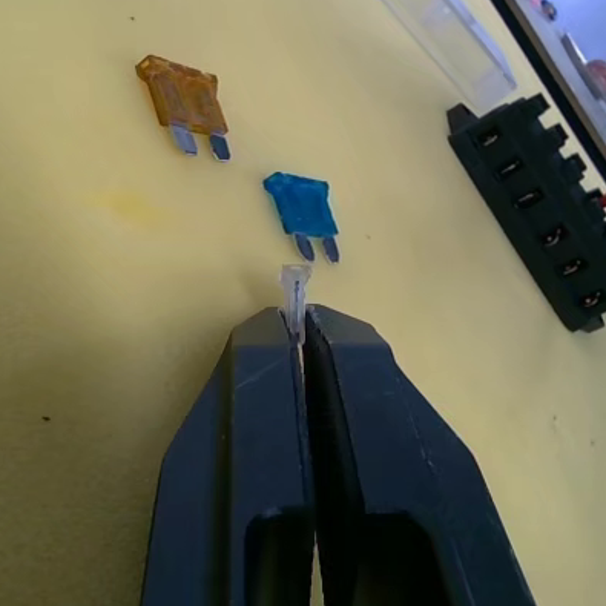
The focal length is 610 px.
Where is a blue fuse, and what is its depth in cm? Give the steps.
Position in the image: (301, 201)
Opposite edges: (290, 173), (333, 262)
Apparent size = sqrt((333 - 290)^2 + (262 - 173)^2) = 99 px
Physical size ≈ 2.4 cm
Depth = focal length * physical size / apparent size = 610 * 2.4 / 99 = 14.8 cm
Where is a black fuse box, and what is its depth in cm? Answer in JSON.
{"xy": [540, 210], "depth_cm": 27.2}
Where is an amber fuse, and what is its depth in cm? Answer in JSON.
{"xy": [184, 94], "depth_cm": 13.0}
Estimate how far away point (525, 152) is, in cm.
26.9
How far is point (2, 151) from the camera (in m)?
0.095
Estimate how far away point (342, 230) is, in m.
0.158
